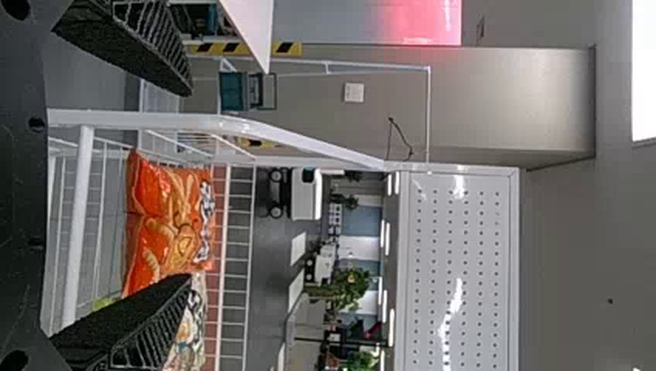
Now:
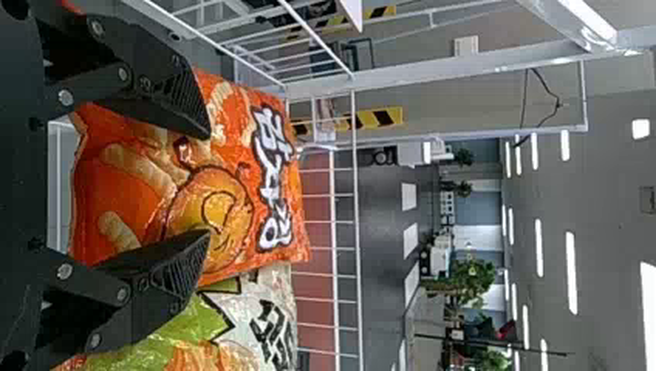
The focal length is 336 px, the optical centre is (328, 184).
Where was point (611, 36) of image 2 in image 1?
[377, 168]
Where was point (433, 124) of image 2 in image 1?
hidden
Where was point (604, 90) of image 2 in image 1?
[444, 144]
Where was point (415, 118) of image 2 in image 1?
hidden
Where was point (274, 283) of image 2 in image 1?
[195, 283]
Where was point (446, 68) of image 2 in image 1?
[306, 166]
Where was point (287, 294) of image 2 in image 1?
[202, 290]
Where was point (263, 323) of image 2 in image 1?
[191, 305]
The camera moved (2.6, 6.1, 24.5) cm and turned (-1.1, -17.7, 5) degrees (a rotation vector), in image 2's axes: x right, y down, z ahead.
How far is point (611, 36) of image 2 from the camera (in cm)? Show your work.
Same point in image 1: (377, 168)
Lens distortion: small
With the camera's turn undone = (377, 168) rotated by (1.1, 17.7, -5) degrees = (490, 150)
Shift in x = 490 - 611 = -121 px
Pixels from centre = 490 - 328 = 162 px
Depth = (focal length * move right - pixels from centre * move ahead) / shift = (336 * 2.6 - 162 * 24.5) / (-121) = (873.6 - 3969) / (-121) = -3095.4 / (-121) = 25.6 cm
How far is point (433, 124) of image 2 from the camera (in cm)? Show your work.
Same point in image 1: hidden, so can't triangulate
Depth ~ 189.0 cm
